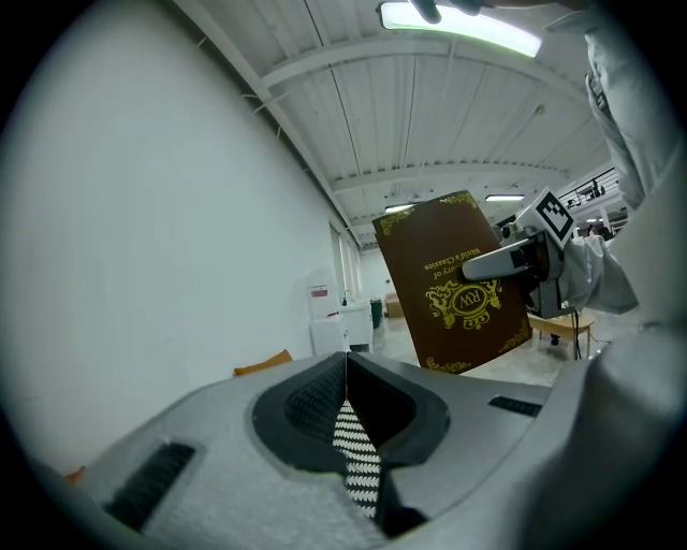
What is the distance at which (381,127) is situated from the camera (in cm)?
143.7

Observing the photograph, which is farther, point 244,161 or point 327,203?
point 327,203

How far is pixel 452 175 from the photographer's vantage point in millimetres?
2146

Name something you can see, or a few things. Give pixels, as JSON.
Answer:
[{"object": "book", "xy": [456, 281]}]

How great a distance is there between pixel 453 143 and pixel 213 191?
9.033 feet

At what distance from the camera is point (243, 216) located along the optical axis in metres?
0.846

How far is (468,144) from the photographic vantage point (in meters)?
1.569

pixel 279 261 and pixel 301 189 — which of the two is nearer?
pixel 279 261

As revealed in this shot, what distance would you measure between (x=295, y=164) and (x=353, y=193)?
58.35 inches

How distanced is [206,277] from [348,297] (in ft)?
7.996

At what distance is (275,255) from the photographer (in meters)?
1.142

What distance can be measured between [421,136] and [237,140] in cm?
204.3

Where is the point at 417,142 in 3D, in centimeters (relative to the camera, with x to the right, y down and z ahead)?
(95.8, -172.7, 166.0)

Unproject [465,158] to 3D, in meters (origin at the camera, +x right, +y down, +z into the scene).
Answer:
(1.937, -1.846, 1.881)

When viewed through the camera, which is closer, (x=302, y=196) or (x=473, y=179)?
(x=302, y=196)

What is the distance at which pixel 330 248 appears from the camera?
102.57 inches

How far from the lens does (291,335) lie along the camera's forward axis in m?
1.172

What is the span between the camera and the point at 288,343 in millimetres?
1111
